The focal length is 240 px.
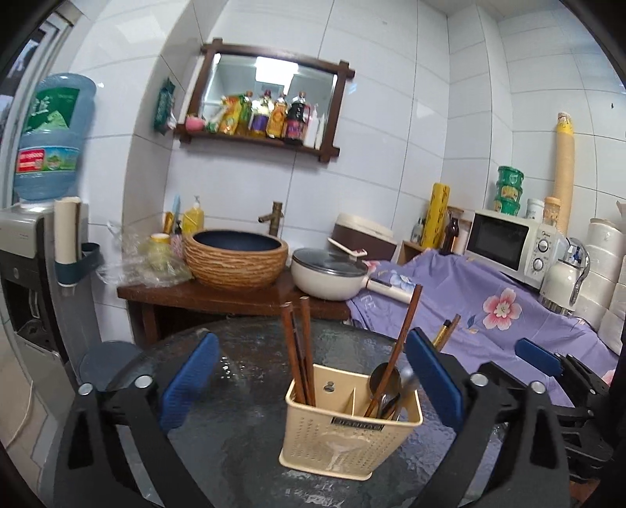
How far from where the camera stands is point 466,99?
0.98 metres

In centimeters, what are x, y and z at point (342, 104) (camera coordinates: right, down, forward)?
(15.3, -80.6, 102.1)

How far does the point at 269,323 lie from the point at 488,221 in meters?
1.00

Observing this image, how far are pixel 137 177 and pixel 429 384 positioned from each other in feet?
3.05

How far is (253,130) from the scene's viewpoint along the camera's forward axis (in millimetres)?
890

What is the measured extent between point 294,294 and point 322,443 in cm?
63.8

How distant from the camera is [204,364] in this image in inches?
3.79

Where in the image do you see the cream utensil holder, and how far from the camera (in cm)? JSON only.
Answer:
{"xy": [348, 434], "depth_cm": 20.3}

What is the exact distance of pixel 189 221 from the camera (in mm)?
941

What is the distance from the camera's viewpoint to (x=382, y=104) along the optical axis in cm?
106.0

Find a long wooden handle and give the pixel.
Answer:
[399, 344]

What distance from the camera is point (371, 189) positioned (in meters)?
1.20

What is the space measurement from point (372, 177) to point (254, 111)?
26.70 inches

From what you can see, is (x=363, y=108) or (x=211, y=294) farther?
(x=363, y=108)

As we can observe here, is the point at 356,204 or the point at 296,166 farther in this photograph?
the point at 356,204

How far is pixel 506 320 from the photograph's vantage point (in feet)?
2.04

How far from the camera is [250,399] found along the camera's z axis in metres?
0.36

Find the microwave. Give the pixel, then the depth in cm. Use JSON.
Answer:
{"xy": [513, 244], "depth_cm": 72.6}

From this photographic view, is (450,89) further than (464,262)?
Yes

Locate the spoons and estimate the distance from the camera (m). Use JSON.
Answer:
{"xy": [391, 385], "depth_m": 0.236}

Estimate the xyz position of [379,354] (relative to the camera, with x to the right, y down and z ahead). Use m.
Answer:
(0.173, 0.236, 0.572)
